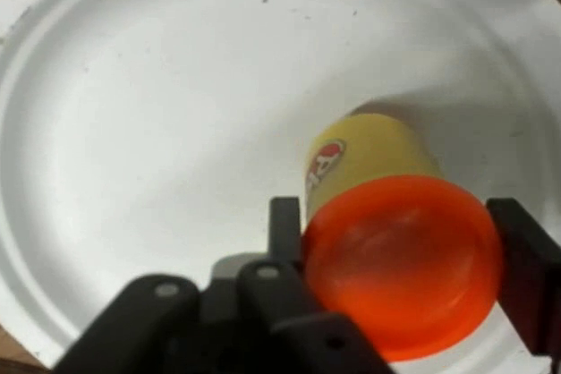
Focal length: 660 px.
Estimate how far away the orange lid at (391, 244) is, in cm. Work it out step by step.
Real size ≈ 4.5 cm
Edge pixels: (336, 196), (481, 321)
Size in the image = √((481 - 336)² + (321 - 196)²) = 191 px
Depth = focal length · real size / size in the image = 660 · 4.5 / 191 = 15.5 cm
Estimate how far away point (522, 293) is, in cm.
14.2
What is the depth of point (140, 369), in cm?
9.7
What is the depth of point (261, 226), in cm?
23.0
